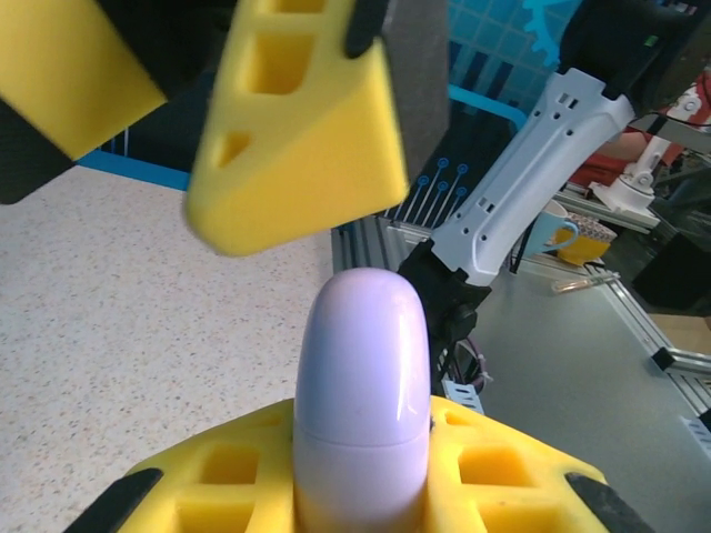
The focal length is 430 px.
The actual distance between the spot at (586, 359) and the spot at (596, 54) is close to 46 centimeters.
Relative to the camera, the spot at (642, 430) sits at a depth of 56 centimeters.
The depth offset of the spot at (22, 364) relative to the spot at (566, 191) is -85 centimeters.
